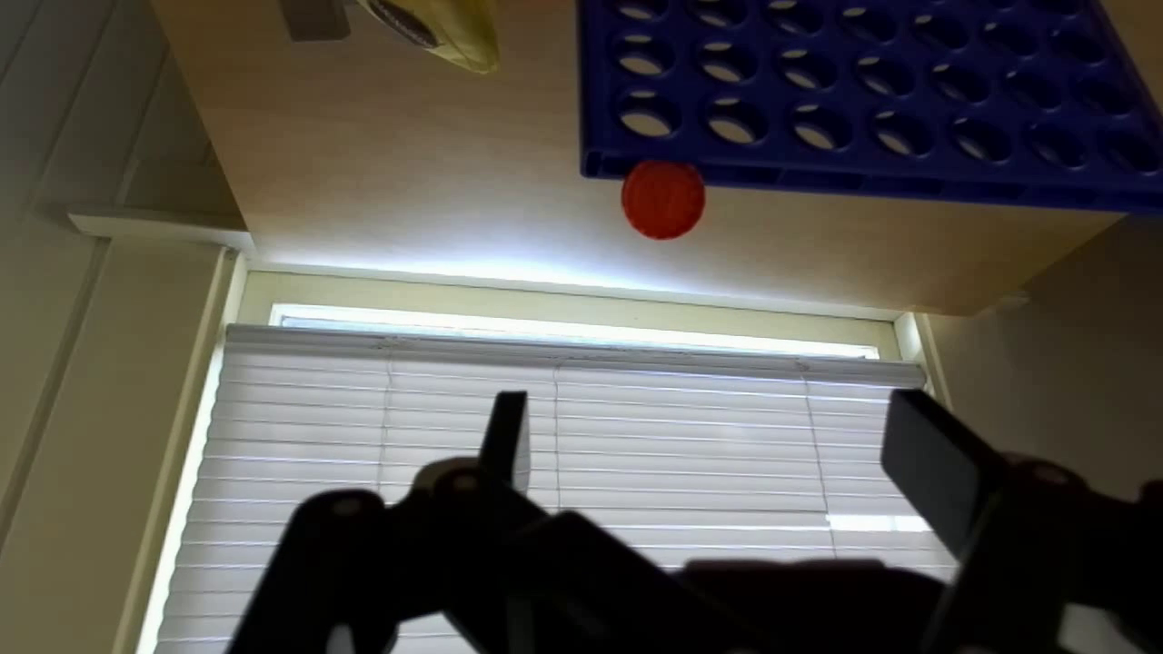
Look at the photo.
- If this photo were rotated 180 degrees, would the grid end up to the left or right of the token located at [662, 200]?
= left
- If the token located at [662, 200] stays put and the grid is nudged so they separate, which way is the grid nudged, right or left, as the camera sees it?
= right
